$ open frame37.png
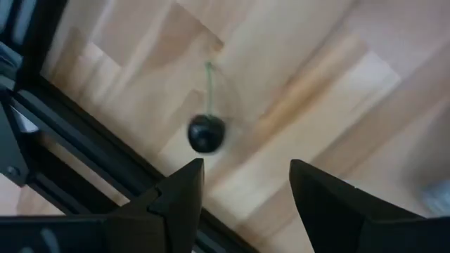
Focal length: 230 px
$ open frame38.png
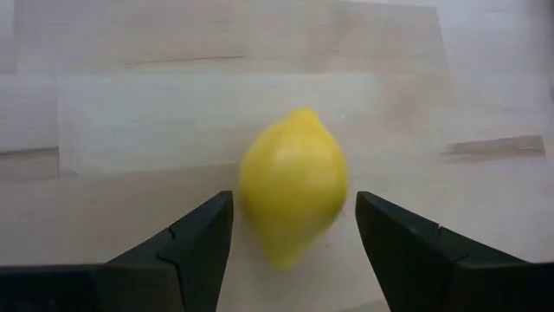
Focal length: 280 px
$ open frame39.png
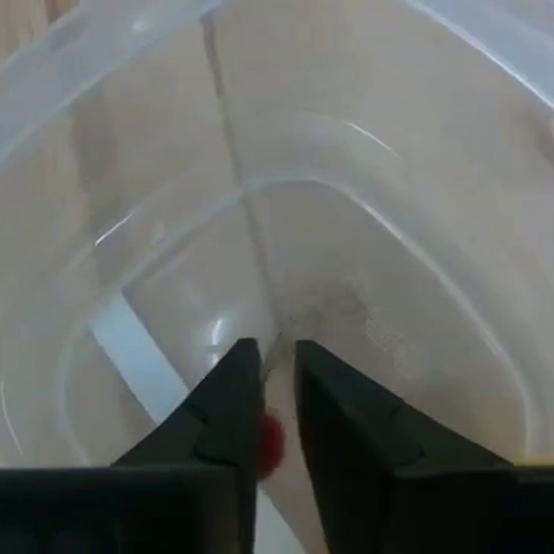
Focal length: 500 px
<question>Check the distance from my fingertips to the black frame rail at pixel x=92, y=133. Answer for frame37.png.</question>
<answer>4.5 inches</answer>
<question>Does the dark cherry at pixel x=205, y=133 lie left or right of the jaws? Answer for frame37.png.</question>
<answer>Left</answer>
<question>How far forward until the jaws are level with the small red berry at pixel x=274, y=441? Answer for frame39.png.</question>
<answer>0.4 inches</answer>
